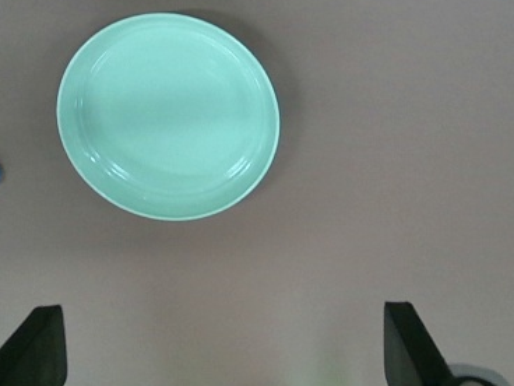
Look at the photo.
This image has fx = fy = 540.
Measured at the fingertips, my distance to the mint green plate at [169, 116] is 35 centimetres.
